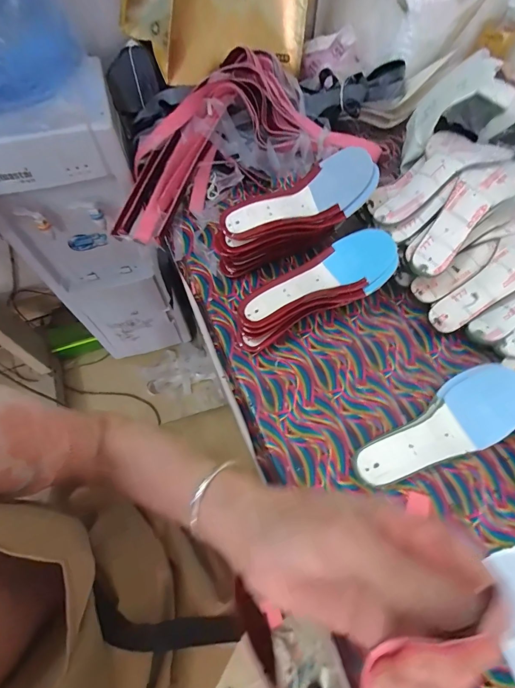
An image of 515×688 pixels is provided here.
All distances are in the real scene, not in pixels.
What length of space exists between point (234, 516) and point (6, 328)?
3.807 ft

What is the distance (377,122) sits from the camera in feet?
2.364

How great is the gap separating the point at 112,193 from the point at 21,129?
0.170 metres

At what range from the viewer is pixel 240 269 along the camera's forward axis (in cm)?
52.7

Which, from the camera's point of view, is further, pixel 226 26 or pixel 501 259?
pixel 226 26

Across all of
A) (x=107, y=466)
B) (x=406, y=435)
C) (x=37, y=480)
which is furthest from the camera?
(x=406, y=435)

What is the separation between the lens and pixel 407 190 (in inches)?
19.67

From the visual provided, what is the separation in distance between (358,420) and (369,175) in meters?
0.349

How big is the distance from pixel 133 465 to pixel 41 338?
1.093m

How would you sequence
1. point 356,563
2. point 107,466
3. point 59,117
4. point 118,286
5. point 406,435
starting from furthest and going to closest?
point 118,286, point 59,117, point 406,435, point 107,466, point 356,563

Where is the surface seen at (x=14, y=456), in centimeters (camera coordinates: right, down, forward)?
(-17.4, 8.1, 23.9)

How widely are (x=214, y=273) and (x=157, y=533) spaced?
0.385 meters

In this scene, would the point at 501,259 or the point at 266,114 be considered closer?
the point at 501,259

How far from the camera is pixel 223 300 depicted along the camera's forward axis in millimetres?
521

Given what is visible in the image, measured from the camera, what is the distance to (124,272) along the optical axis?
880 mm

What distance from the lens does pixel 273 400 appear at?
440 mm

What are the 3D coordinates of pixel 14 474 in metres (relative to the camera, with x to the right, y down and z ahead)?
(-0.174, 0.094, 0.239)

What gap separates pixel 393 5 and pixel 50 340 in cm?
129.2

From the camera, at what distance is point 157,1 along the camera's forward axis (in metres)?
0.646

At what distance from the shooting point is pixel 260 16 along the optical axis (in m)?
0.717

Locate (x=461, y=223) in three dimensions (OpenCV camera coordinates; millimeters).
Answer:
(285, -166, 459)

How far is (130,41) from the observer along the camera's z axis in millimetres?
684
